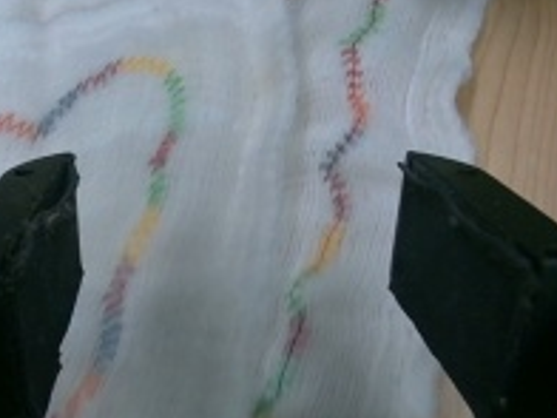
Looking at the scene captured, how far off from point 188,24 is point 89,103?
0.117 ft

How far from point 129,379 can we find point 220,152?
58 millimetres

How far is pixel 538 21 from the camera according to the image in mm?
170

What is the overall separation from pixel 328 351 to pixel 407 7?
0.316ft

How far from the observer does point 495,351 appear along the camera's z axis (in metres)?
0.083

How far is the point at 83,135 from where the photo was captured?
15.2cm

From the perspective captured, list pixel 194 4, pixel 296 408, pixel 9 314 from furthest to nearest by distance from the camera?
pixel 194 4 → pixel 296 408 → pixel 9 314

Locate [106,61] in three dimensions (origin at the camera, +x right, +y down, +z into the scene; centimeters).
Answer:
(-4.6, -4.0, 16.1)

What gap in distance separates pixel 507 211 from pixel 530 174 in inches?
2.79

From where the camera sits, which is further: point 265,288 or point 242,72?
point 242,72

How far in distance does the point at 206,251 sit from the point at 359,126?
49 mm

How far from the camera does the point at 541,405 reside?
83mm

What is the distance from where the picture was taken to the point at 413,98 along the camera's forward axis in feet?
0.524

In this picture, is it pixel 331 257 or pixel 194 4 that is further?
pixel 194 4

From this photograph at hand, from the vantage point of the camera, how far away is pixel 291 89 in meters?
0.159

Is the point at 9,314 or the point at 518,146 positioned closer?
the point at 9,314

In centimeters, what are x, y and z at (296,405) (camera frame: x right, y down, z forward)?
(0.3, 4.0, 12.7)

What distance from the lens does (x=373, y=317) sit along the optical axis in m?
0.135

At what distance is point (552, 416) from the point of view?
0.275ft

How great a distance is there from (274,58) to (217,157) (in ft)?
0.108

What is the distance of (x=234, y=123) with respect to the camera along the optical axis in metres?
0.155

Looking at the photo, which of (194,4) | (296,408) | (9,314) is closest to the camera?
(9,314)

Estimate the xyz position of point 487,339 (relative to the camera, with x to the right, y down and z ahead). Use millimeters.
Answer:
(27, 17, 84)
